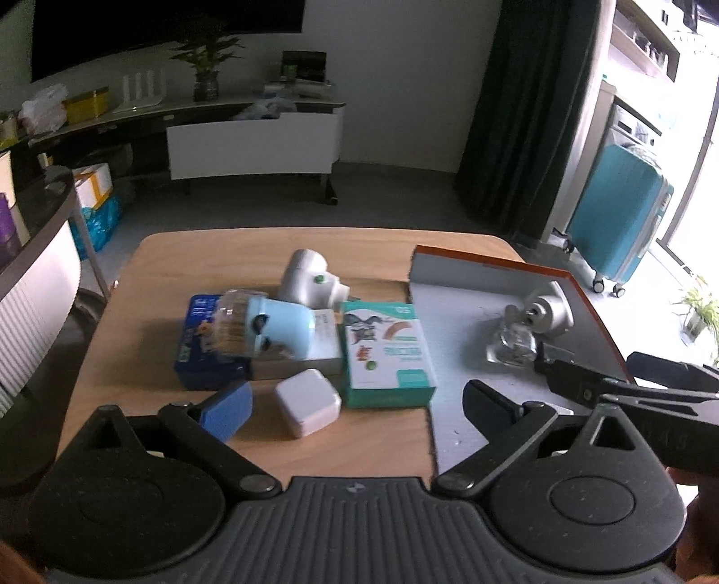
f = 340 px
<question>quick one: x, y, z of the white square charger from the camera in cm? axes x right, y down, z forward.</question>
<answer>-3.4, 6.7, 22.2</answer>
